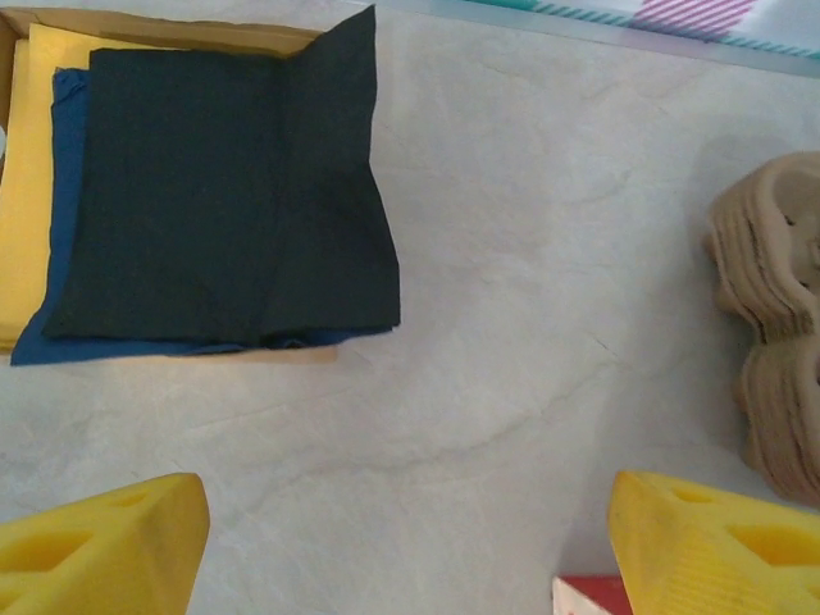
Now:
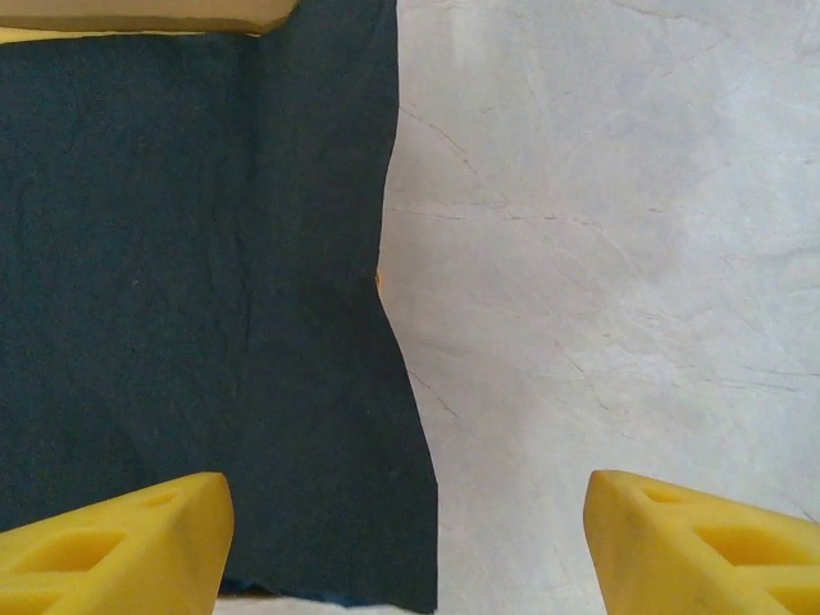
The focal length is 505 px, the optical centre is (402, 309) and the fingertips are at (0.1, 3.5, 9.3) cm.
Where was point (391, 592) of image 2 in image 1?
[375, 318]
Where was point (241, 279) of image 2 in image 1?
[272, 191]
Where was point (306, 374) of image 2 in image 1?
[320, 226]
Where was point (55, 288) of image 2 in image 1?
[149, 195]
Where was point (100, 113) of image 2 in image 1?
[183, 93]
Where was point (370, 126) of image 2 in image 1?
[362, 97]
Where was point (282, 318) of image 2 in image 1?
[302, 203]
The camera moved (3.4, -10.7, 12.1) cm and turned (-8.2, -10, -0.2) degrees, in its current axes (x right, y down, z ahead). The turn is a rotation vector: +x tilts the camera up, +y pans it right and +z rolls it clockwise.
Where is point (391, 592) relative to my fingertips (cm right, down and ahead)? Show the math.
Match in image 1: (375, 318)
Lens distortion: small
Corrected for the turn = (375, 318) rotated by (8.2, 10, 0.2) degrees = (464, 245)
Parallax in y = 245 - 592 = -347 px
Pixels from centre = 245 - 309 = -64 px
Depth = (focal length × move down - pixels from centre × move ahead) / parallax = (505 × (-10.7) - (-64) × 12.1) / (-347) = (-5403.5 - (-774.4)) / (-347) = -4629.1 / (-347) = 13.3 cm
Right of the camera = (x - centre x) × depth / focal length = (391 - 402) × 13.3 / 505 = -0.3 cm
Down from the camera = (y - centre y) × depth / focal length = (592 - 309) × 13.3 / 505 = 7.5 cm
Offset = (right, down, depth) - fingertips = (-0.3, 7.5, 13.3) - (0.1, 3.5, 9.3) = (-0.4, 4.0, 4.0) cm
Is that point where the fingertips would close? no
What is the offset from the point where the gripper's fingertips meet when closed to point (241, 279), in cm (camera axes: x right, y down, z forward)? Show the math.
Match in image 1: (272, 191)
Lens distortion: small
Corrected for the turn = (272, 191) rotated by (8.2, 10, 0.2) degrees = (360, 116)
Parallax in y = 116 - 279 = -163 px
Pixels from centre = 116 - 309 = -193 px
Depth = (focal length × move down - pixels from centre × move ahead) / parallax = (505 × (-10.7) - (-193) × 12.1) / (-163) = (-5403.5 - (-2335.3)) / (-163) = -3068.2 / (-163) = 18.8 cm
Right of the camera = (x - centre x) × depth / focal length = (241 - 402) × 18.8 / 505 = -6.0 cm
Down from the camera = (y - centre y) × depth / focal length = (279 - 309) × 18.8 / 505 = -1.1 cm
Offset = (right, down, depth) - fingertips = (-6.0, -1.1, 18.8) - (0.1, 3.5, 9.3) = (-6.1, -4.6, 9.5) cm
Is that point where the fingertips would close? no
